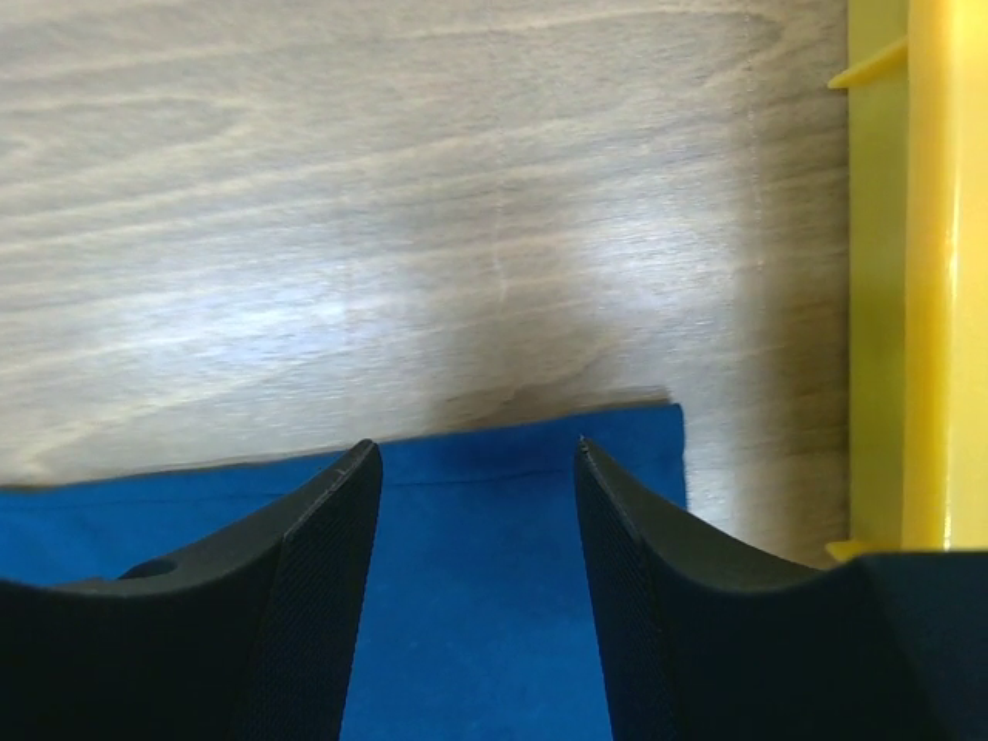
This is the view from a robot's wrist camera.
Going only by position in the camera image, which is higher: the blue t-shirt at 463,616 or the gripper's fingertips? In the camera image, the gripper's fingertips appear higher than the blue t-shirt at 463,616.
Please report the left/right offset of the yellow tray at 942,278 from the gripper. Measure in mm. Best guess: 87 millimetres right.
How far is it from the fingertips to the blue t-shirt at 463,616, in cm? The blue t-shirt at 463,616 is 7 centimetres away.
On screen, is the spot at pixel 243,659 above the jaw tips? No.
